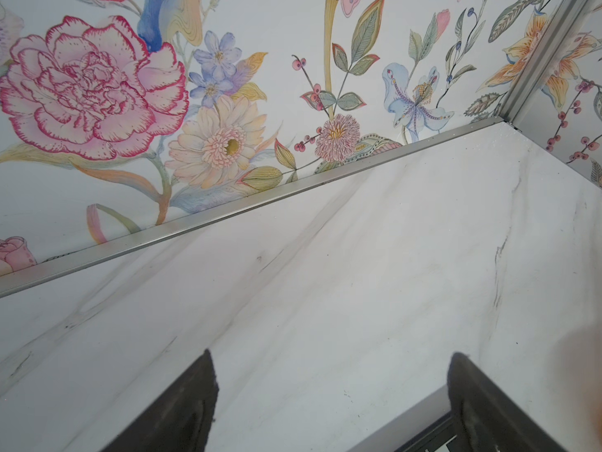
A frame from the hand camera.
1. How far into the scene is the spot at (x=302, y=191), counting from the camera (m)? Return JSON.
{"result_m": 0.441}
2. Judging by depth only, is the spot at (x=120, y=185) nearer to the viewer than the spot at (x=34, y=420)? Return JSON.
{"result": false}
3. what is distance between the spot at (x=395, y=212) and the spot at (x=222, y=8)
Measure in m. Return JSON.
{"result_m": 0.320}
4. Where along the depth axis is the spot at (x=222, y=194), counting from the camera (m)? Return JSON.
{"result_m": 0.440}
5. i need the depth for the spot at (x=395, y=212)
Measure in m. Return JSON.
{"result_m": 0.412}
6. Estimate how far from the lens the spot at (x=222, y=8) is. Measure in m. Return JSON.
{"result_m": 0.286}
